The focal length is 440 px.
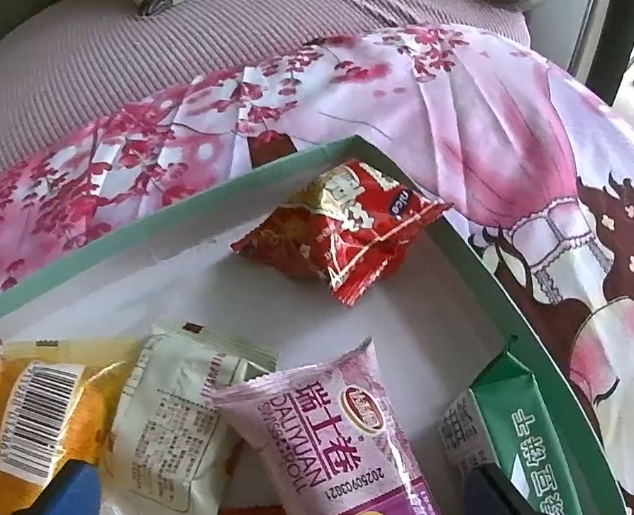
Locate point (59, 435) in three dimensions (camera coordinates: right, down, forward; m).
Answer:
(-0.092, 0.061, 0.126)

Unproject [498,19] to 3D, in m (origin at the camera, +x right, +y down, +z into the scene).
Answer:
(0.224, -0.299, 0.445)

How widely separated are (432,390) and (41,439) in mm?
154

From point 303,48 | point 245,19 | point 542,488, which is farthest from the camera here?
point 245,19

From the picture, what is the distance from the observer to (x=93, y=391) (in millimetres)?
146

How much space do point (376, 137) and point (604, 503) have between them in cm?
23.1

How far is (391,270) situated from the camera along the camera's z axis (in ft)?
0.58

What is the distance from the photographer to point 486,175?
9.51 inches

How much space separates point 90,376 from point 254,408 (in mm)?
70

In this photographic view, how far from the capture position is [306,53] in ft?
1.12

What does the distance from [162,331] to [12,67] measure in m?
0.50

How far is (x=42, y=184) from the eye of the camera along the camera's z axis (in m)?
0.27

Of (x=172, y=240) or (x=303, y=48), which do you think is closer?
(x=172, y=240)

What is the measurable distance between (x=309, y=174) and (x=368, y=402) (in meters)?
0.13

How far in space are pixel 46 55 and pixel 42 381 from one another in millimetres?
465

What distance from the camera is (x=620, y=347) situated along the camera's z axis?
171mm

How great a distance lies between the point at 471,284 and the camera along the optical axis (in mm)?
180

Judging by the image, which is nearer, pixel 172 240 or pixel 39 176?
pixel 172 240

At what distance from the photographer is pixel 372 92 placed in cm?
29.7

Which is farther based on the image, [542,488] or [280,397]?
[280,397]

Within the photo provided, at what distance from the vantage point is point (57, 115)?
1.101 ft

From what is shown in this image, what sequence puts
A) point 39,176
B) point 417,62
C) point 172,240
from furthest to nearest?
point 417,62, point 39,176, point 172,240

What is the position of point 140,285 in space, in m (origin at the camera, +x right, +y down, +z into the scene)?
(-0.090, 0.012, 0.211)
